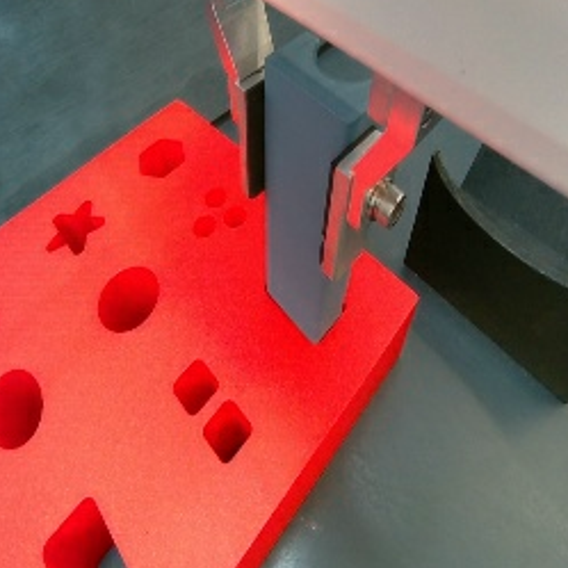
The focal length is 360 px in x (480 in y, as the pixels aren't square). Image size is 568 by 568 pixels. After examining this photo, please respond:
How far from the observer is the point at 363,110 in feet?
0.359

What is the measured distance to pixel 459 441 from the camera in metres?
0.210

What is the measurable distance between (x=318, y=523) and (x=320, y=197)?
137 millimetres

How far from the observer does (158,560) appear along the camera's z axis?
144 mm

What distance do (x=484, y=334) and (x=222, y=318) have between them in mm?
176

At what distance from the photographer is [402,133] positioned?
0.305ft

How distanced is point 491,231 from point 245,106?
158mm

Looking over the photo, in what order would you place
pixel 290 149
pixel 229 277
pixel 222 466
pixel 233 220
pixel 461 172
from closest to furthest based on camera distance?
pixel 290 149 → pixel 222 466 → pixel 229 277 → pixel 233 220 → pixel 461 172

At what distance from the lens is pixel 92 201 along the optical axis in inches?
9.60

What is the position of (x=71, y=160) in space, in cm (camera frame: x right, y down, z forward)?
(-17.9, -7.8, 29.5)

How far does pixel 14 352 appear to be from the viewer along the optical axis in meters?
0.192

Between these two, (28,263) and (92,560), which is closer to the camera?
(92,560)

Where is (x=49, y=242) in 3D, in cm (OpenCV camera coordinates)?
(-15.4, -2.0, 22.8)

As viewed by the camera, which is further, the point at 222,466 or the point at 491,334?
the point at 491,334

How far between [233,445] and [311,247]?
0.098m

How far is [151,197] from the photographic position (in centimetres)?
24.3

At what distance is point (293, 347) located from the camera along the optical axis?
0.611 feet

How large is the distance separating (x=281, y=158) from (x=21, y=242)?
0.196 metres

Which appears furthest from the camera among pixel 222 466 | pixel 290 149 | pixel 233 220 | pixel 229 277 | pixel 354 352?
pixel 233 220

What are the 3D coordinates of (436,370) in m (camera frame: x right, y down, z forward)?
(0.099, 0.042, 0.231)

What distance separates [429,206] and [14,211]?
12.31 inches

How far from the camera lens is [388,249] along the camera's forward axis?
10.97 inches

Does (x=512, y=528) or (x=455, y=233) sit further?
(x=455, y=233)
